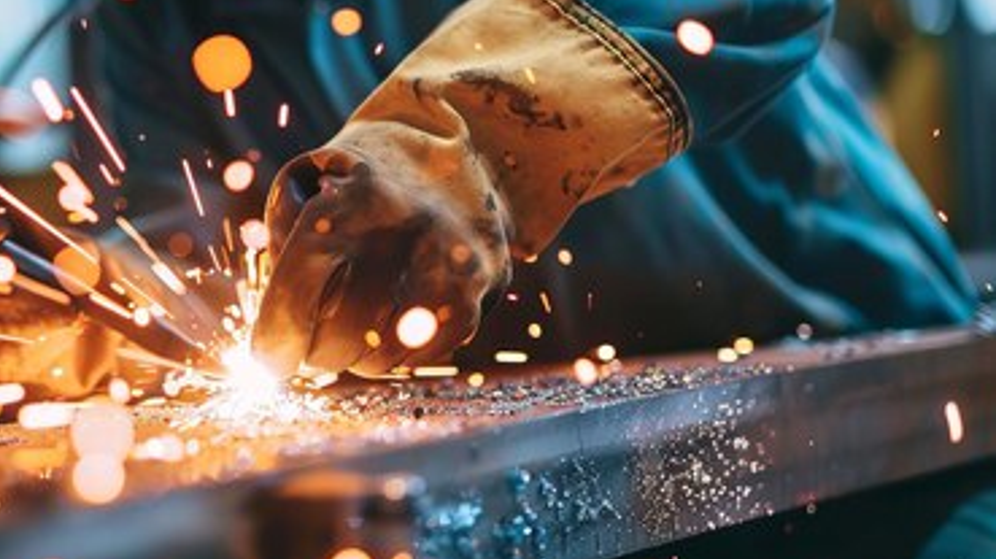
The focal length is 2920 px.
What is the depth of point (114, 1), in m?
2.28
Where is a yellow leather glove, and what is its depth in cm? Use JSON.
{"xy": [460, 176], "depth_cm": 159.1}
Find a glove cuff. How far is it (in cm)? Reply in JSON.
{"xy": [538, 101], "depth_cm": 161.9}
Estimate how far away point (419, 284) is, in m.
1.56
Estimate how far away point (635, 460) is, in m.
1.54
